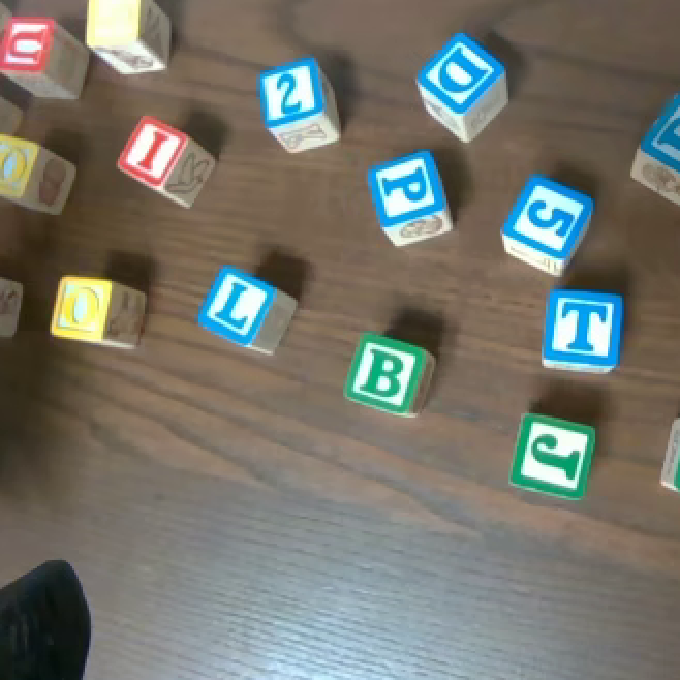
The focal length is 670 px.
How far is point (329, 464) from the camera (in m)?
0.32
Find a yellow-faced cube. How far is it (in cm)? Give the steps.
Pixel: (100, 304)
Edge pixels: (94, 341), (104, 280)
Span in the image = √((104 − 94)² + (341 − 280)²) = 62 px
Real span ≈ 3.0 cm
Distance from the camera = focal length × real span / span in the image = 670 × 3.0 / 62 = 32.4 cm
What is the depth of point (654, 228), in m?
0.30
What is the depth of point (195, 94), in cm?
36.2
